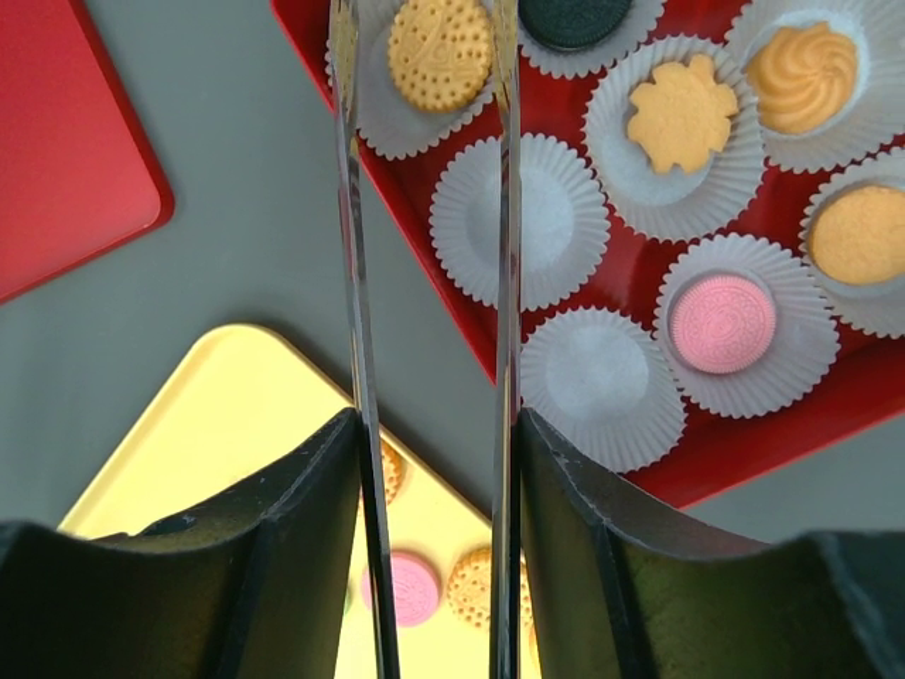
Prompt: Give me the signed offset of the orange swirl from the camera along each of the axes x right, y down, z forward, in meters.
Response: (0.137, -0.104, 0.214)

